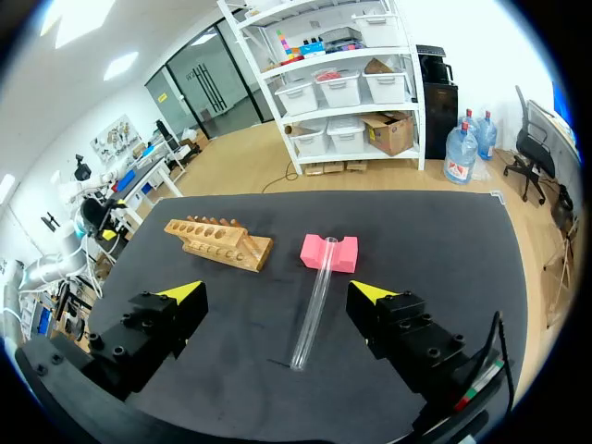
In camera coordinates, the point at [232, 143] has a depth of 3.2 metres.
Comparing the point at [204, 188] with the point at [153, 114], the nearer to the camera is the point at [204, 188].
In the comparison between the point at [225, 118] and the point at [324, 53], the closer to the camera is the point at [324, 53].
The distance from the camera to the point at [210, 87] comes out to 3.1 metres.
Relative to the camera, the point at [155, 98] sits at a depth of 3.5 metres.
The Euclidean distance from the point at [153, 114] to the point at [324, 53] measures 4.7 metres.
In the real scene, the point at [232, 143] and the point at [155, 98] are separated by 2.9 metres, point to point.
